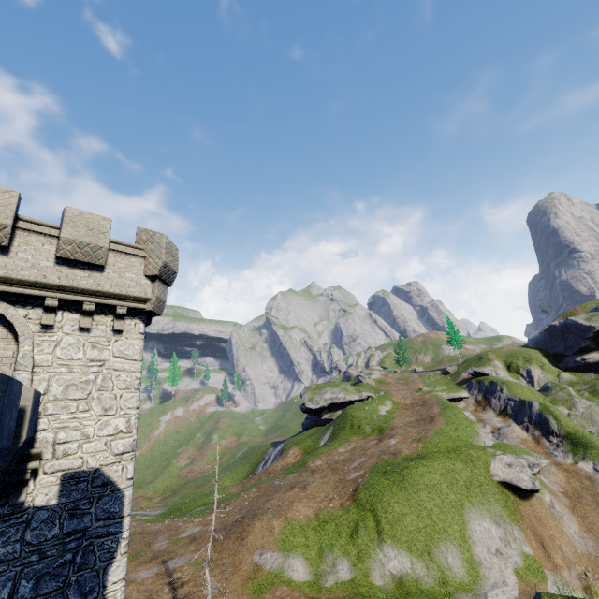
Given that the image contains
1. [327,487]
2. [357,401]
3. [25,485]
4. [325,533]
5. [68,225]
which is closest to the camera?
[25,485]

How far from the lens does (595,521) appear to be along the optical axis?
22953mm

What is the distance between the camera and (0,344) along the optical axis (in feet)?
29.5

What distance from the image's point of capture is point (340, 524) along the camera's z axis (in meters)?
22.8

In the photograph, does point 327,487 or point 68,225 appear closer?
point 68,225

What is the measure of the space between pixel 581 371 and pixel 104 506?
68895 mm

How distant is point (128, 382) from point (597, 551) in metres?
32.6

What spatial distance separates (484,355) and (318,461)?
1740 inches

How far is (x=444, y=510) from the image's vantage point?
73.6 ft

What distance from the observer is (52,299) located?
9617 millimetres

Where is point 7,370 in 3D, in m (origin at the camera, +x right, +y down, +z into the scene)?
(-8.69, 2.11, 8.93)

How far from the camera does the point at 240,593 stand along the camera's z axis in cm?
1834

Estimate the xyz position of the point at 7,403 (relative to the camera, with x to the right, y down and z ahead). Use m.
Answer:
(-5.10, 1.82, 5.23)

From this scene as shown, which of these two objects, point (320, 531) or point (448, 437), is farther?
point (448, 437)

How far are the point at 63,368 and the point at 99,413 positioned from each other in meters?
1.86

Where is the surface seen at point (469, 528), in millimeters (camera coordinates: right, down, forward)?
(12301, 16571, 21688)

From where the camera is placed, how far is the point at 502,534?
71.2ft

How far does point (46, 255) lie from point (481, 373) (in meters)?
59.4

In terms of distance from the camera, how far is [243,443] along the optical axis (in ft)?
252

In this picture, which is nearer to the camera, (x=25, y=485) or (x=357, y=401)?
(x=25, y=485)

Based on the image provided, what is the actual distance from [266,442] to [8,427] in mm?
70321

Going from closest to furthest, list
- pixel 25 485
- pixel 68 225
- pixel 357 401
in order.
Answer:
1. pixel 25 485
2. pixel 68 225
3. pixel 357 401

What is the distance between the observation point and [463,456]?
25406 mm
